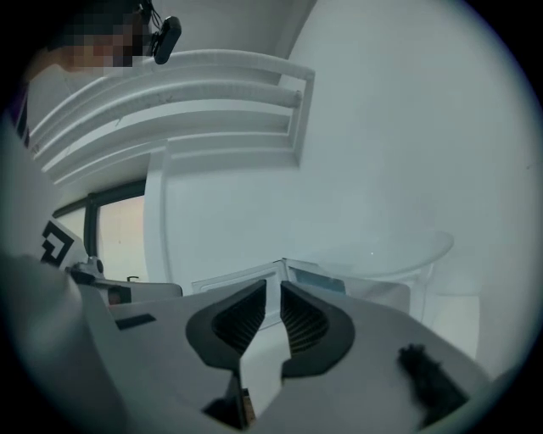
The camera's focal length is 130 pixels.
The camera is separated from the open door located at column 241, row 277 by 40.9 cm.
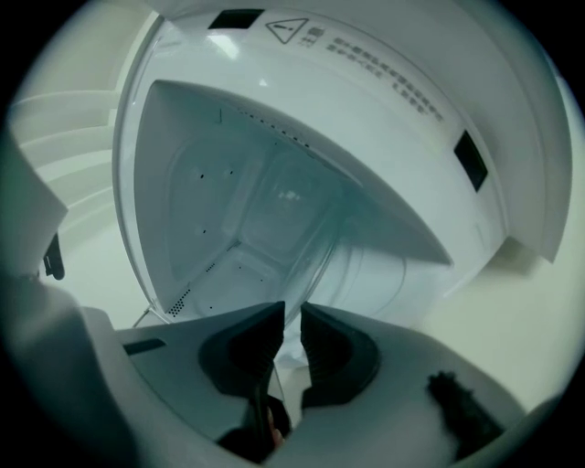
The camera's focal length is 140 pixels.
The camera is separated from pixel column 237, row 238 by 33.9 cm.
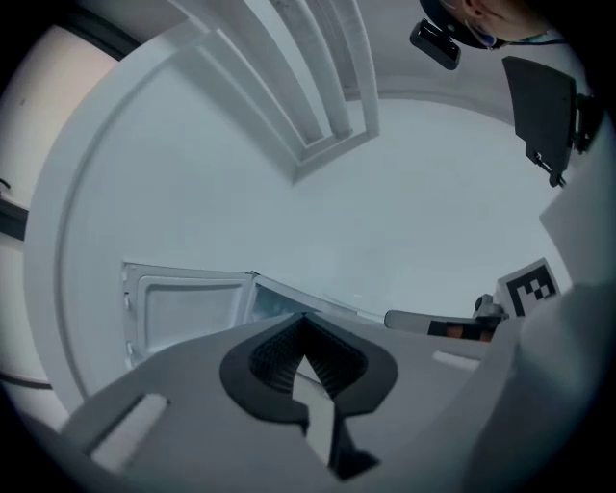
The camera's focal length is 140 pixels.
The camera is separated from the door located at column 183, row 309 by 25.2 cm.
